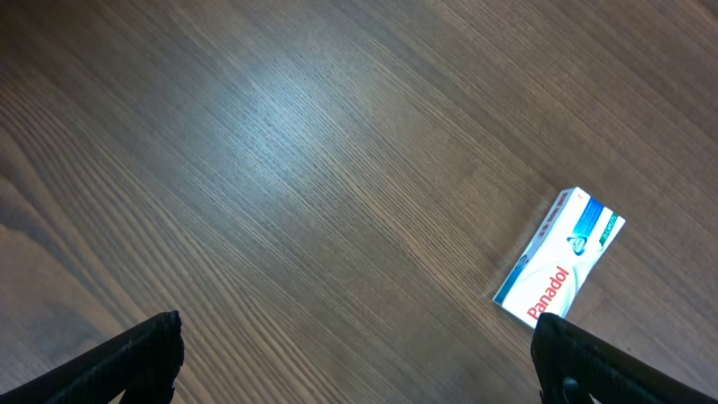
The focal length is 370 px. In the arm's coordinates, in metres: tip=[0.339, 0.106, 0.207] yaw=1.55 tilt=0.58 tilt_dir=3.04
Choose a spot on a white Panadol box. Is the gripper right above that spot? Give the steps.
White Panadol box: pixel (581, 225)
Where the gripper would land: (344, 271)
Offset right in the image ~ 0.195 m
Offset up in the image ~ 0.042 m
Image right, in the arm's axes = (cos(yaw), sin(yaw)) = (cos(1.55), sin(1.55)) = (0.021, 1.000)
Image up, in the arm's axes = (-sin(yaw), cos(yaw)) = (-1.000, 0.021)
Move = offset right * image right + offset up * image up = 0.195 * (0.021, 1.000) + 0.042 * (-1.000, 0.021) = (-0.038, 0.196) m
Target = tip + move = (0.339, 0.106) + (-0.038, 0.196) = (0.301, 0.302) m
Distance to move = sqrt((-0.038)**2 + 0.196**2) = 0.200 m
Lined up (within 0.02 m)? 0.200 >= 0.02, so no
